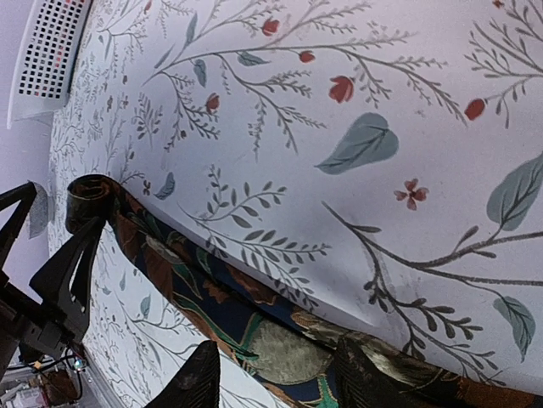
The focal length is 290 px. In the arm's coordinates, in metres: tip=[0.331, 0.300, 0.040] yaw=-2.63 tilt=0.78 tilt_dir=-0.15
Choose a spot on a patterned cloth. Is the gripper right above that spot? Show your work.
Patterned cloth: pixel (283, 344)
Going straight down, the gripper lands at: (309, 328)
Offset right in the picture: about -0.011 m
Offset up in the picture: about -0.010 m
Picture right, in the arm's axes = (cos(yaw), sin(yaw)) = (cos(-2.63), sin(-2.63)) = (-0.872, -0.490)
Picture up, in the arm's axes = (-sin(yaw), cos(yaw)) = (0.490, -0.872)
Move = offset right * picture right + offset up * picture up = -0.011 * (-0.872, -0.490) + (-0.010) * (0.490, -0.872) = (0.005, 0.014) m
New position = tip + move = (0.331, 0.300) + (0.005, 0.014) = (0.336, 0.314) m
Length of the move = sqrt(0.005^2 + 0.014^2) = 0.015 m
Lined up (within 0.02 m)? 0.015 < 0.02, so yes
